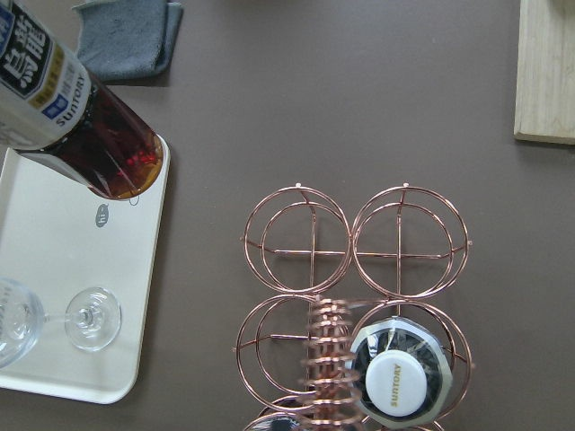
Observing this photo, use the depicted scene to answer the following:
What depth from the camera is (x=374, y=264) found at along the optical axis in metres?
0.429

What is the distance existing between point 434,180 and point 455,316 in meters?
0.138

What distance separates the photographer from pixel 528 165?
423mm

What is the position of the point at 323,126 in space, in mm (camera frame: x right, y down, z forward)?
(40, -103, 470)

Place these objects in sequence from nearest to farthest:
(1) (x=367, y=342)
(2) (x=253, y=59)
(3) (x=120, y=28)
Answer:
1. (1) (x=367, y=342)
2. (2) (x=253, y=59)
3. (3) (x=120, y=28)

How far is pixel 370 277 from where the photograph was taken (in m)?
0.427

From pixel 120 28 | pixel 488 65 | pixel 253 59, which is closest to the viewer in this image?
pixel 488 65

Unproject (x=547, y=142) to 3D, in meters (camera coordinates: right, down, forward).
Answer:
(0.264, -0.077, 0.424)

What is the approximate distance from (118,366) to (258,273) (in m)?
0.182

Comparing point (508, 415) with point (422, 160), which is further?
point (422, 160)

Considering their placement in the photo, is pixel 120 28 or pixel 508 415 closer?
pixel 508 415

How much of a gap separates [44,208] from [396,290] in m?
0.423

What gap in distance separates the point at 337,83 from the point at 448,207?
0.186m

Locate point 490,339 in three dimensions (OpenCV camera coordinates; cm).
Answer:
(19.3, 11.6, 39.6)

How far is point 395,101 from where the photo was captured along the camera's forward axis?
1.514ft

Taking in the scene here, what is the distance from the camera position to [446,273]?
413 millimetres

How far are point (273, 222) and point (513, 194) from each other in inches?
9.72

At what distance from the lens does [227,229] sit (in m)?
0.464

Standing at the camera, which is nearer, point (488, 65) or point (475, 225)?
point (475, 225)

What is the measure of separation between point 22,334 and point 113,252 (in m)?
0.159

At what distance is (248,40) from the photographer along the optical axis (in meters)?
0.510

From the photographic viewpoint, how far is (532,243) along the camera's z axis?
0.408 metres

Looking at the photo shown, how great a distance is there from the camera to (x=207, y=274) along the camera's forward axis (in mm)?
458
